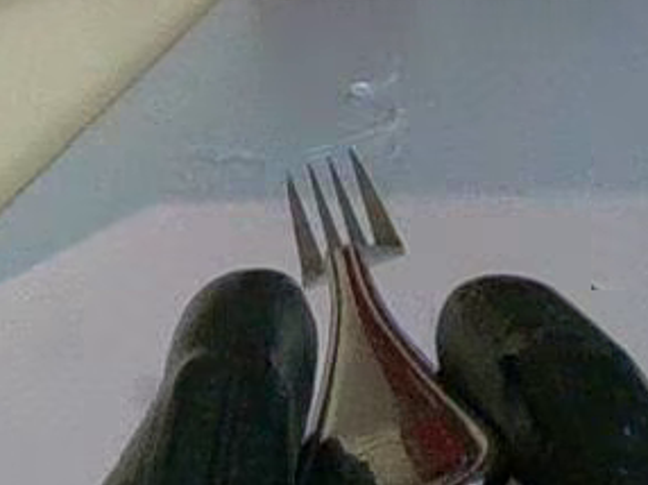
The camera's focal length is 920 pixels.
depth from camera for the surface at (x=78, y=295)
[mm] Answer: I'd say 337mm.
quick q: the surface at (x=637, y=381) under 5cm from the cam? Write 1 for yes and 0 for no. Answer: 0
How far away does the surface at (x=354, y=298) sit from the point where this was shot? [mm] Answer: Maybe 108mm.
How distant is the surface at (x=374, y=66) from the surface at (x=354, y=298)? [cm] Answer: ~41.3cm
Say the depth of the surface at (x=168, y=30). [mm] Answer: Roughly 645mm.
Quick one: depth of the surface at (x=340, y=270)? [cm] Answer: Roughly 11.2cm from the viewpoint.
